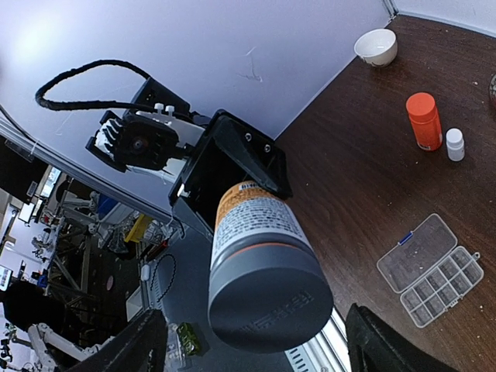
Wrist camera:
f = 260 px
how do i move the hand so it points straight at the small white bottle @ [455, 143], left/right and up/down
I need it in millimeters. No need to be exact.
Right 329 millimetres and up 12 millimetres
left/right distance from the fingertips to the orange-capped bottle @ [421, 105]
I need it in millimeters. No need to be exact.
Right 271 millimetres
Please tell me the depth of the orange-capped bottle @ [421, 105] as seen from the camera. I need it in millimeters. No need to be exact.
About 351 millimetres
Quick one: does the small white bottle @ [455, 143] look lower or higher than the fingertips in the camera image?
Higher
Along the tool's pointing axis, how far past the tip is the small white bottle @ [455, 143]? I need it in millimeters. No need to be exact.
About 273 millimetres
